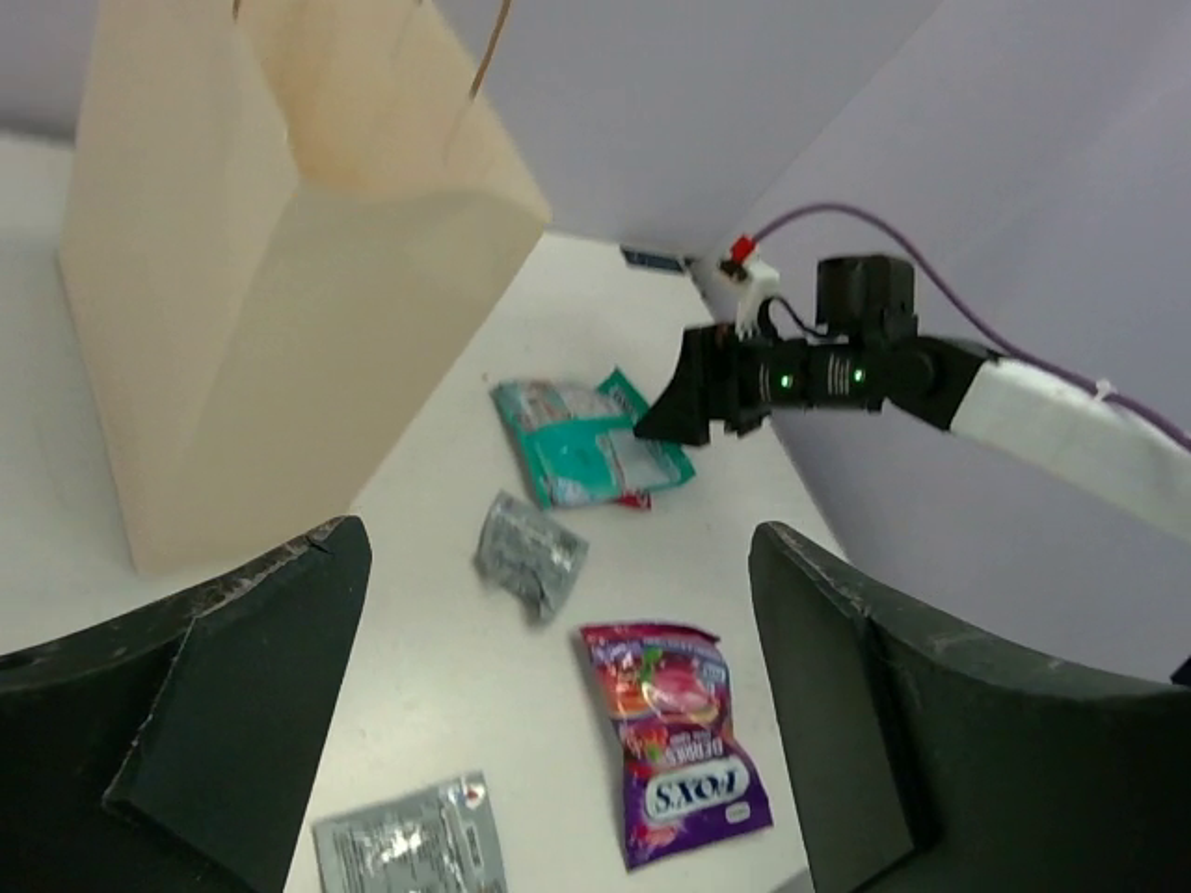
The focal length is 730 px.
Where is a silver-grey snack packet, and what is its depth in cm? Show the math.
Pixel: (428, 841)
Opposite edges: (318, 864), (495, 831)
Size in the image = sqrt((495 - 318)**2 + (864 - 831)**2) = 180 px
Actual size ~ 10.8 cm
Distance from the camera = focal length * actual size / size in the image = 730 * 10.8 / 180 = 43.8 cm
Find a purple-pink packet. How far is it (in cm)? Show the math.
Pixel: (693, 782)
Opposite edges: (656, 624), (700, 845)
Size in the image = sqrt((700 - 656)**2 + (845 - 624)**2) = 225 px
Actual size ~ 16.3 cm
Distance from the camera = focal length * actual size / size in the image = 730 * 16.3 / 225 = 52.9 cm
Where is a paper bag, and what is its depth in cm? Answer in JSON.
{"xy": [307, 205], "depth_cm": 25.3}
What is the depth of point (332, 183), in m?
0.468
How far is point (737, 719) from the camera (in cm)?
62.6
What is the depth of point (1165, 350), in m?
0.654
